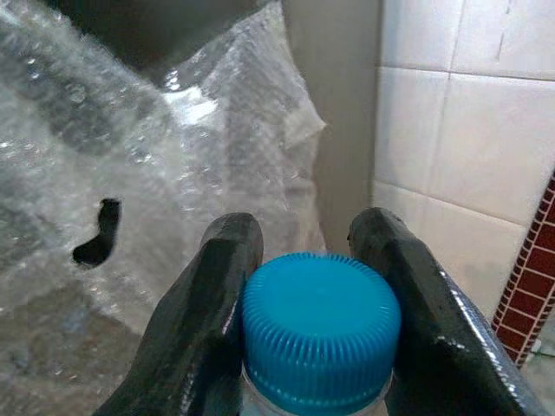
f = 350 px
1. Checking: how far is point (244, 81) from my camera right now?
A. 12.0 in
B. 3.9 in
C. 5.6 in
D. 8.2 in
A.
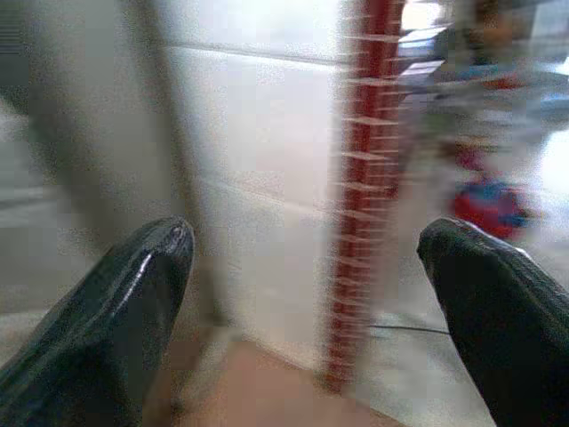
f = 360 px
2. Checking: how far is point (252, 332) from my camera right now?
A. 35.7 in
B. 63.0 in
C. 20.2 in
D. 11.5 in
A.
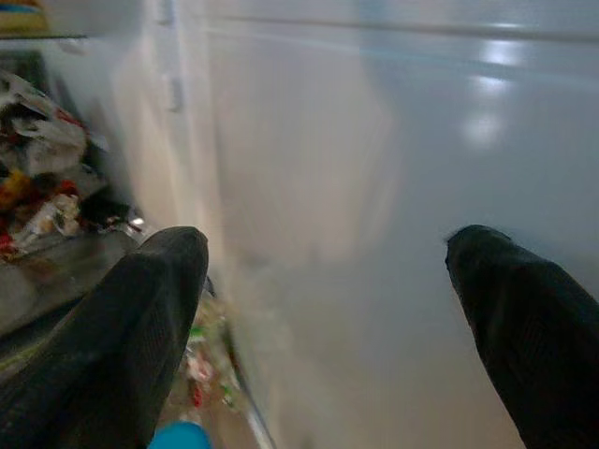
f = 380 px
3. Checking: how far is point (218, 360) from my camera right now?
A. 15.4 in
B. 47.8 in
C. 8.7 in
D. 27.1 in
A.
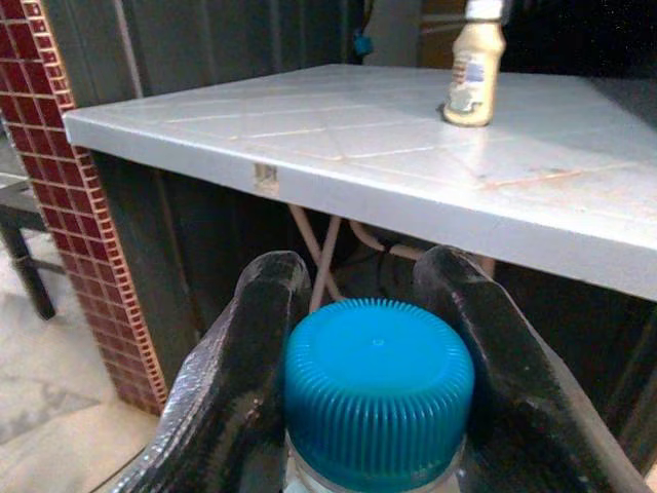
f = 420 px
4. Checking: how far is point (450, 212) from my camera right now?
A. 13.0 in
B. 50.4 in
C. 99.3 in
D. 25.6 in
A.
